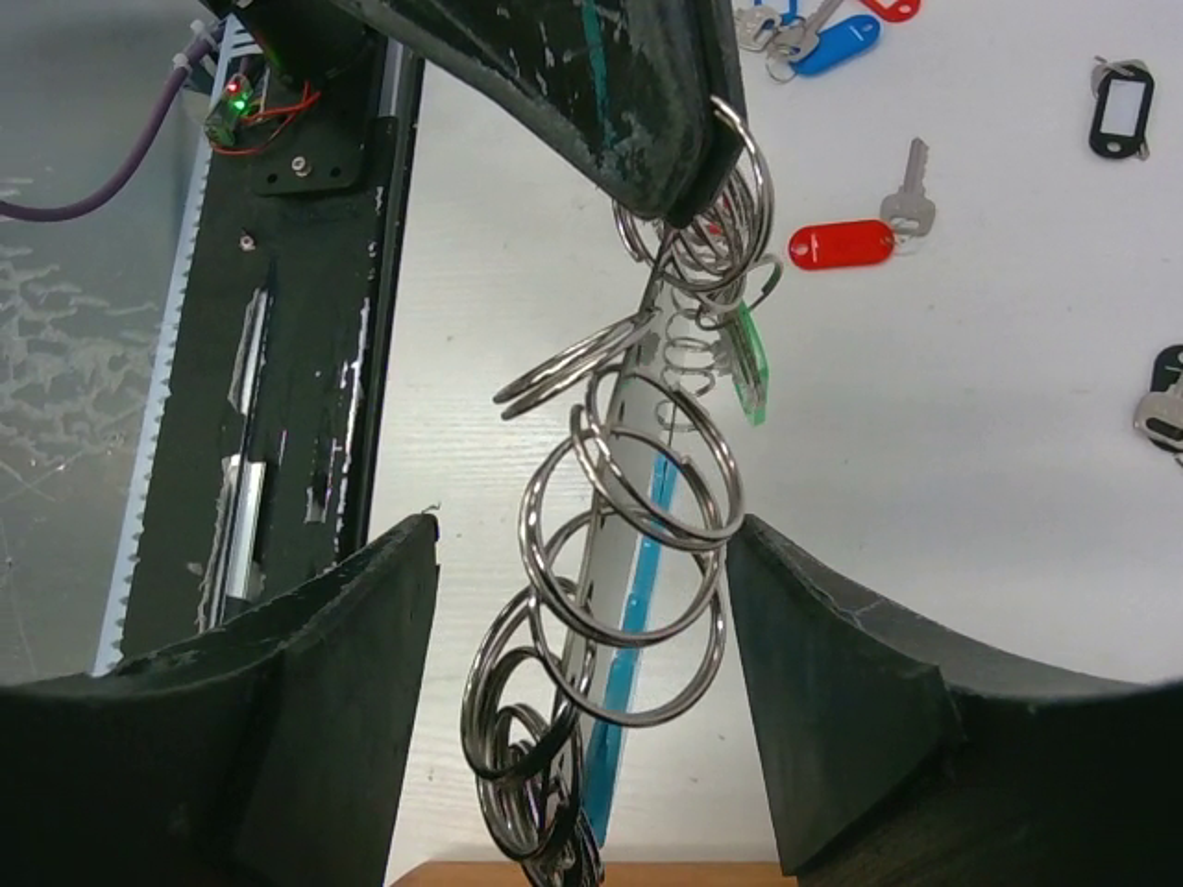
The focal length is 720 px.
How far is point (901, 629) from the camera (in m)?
0.09
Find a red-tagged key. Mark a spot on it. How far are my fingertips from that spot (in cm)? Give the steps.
Where the fingertips would meet: at (582, 527), depth ≈ 14.9 cm
Red-tagged key: at (843, 244), depth ≈ 34.2 cm
Forward = object depth - fingertip depth = 34.2 - 14.9 = 19.3 cm
Right of the fingertips ≈ 12.2 cm
Down from the fingertips ≈ -11.3 cm
Straight-line distance = √(forward² + right² + down²) = √(19.3² + 12.2² + (-11.3)²) = 25.5 cm
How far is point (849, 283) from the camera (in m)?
0.34
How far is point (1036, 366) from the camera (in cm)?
31.6
